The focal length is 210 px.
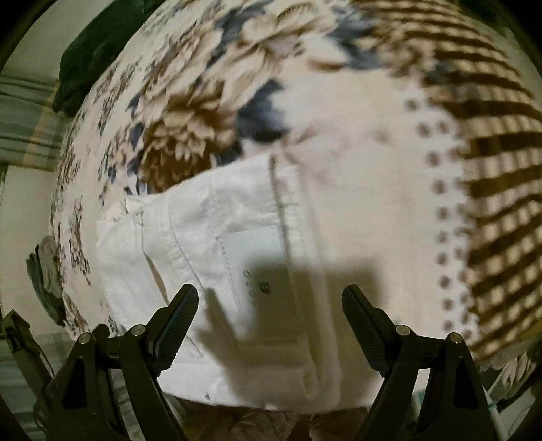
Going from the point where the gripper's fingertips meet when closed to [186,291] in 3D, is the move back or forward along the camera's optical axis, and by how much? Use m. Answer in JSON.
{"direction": "back", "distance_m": 0.030}

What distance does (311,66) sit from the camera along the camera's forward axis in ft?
0.485

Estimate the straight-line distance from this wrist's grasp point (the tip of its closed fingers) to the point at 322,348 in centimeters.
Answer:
7.5

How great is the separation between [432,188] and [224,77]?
232 millimetres

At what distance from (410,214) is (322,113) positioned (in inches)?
4.06

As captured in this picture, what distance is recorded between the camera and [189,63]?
21.9cm

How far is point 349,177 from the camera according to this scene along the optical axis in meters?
0.142

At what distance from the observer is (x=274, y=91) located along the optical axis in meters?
0.162

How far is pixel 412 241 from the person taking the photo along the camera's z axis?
0.125 metres

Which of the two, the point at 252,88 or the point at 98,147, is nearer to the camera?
the point at 252,88

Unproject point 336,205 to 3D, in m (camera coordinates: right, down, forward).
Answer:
(0.049, -0.018, 0.146)

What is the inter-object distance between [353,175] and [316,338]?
0.128m

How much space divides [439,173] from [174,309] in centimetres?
18.9

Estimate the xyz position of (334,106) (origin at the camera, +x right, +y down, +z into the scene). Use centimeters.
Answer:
(5.3, -9.9, 14.2)

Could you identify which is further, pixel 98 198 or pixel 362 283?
pixel 98 198

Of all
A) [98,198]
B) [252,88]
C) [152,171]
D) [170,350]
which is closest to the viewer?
[170,350]

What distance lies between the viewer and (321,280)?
14.8cm

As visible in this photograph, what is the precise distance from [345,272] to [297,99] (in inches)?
5.76

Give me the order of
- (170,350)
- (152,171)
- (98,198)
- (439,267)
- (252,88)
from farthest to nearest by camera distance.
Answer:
(98,198) → (152,171) → (252,88) → (439,267) → (170,350)

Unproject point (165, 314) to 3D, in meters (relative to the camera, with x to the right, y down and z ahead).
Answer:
(-0.047, 0.038, 0.080)

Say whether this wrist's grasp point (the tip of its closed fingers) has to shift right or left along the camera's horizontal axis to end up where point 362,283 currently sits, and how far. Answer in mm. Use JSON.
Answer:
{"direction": "right", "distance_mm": 68}

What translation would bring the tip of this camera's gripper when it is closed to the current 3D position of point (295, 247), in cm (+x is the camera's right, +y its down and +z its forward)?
(1.8, -2.4, 1.9)

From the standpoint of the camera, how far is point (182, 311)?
0.089 m

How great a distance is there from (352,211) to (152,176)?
232 millimetres

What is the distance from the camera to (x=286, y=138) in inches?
6.25

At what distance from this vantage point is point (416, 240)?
123 millimetres

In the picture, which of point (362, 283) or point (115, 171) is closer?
point (362, 283)
